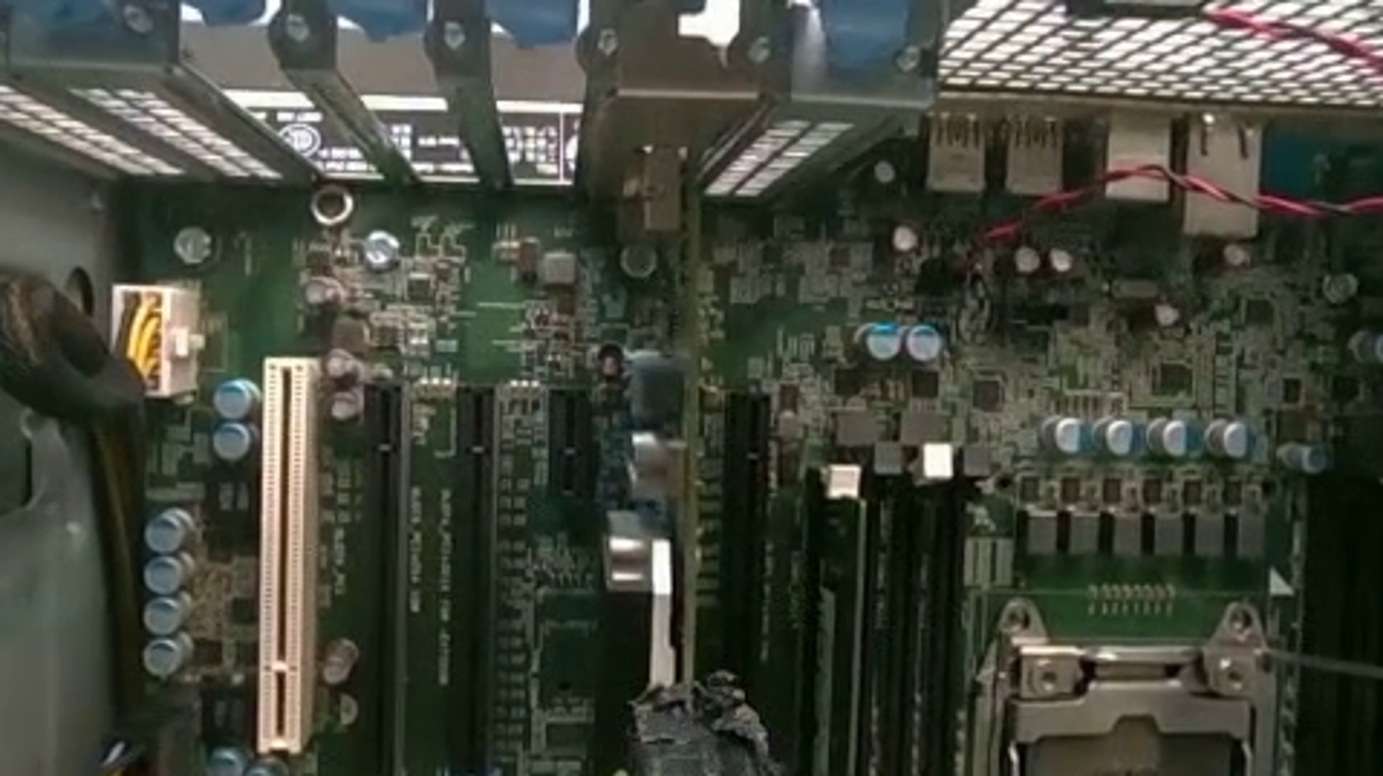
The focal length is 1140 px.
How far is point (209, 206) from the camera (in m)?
0.25
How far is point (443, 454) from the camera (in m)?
0.26
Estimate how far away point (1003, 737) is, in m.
0.27
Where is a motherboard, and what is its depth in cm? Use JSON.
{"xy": [925, 457], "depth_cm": 24.9}
